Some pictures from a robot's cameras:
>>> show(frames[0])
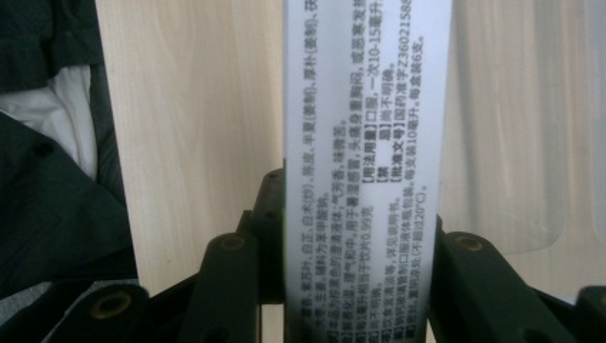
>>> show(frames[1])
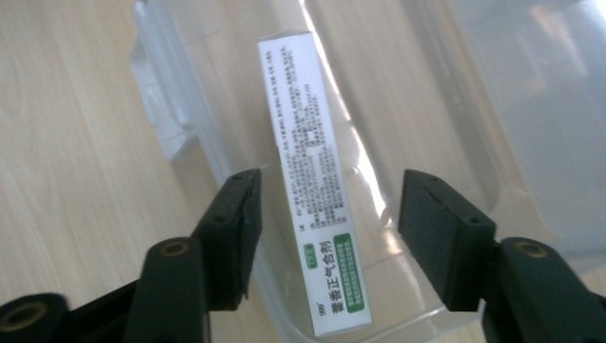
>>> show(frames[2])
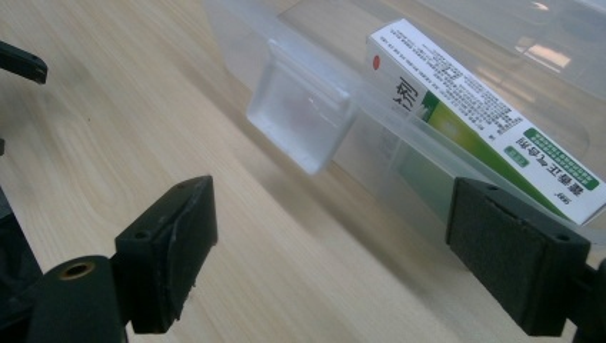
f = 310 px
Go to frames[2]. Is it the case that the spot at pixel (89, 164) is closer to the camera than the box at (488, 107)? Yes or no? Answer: no
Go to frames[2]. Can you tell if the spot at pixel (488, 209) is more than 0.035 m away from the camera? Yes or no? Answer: yes
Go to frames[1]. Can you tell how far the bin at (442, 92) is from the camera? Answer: 0.246 m
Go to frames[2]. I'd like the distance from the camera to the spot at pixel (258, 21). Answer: 0.189 m
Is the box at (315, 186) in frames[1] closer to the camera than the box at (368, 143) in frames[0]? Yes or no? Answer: no
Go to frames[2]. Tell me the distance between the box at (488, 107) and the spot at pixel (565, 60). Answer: 0.217 m
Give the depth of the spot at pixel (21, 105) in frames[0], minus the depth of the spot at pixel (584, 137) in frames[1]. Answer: 0.054 m
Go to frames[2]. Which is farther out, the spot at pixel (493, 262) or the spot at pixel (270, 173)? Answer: the spot at pixel (270, 173)
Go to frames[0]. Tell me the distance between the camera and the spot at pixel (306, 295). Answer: 0.068 m
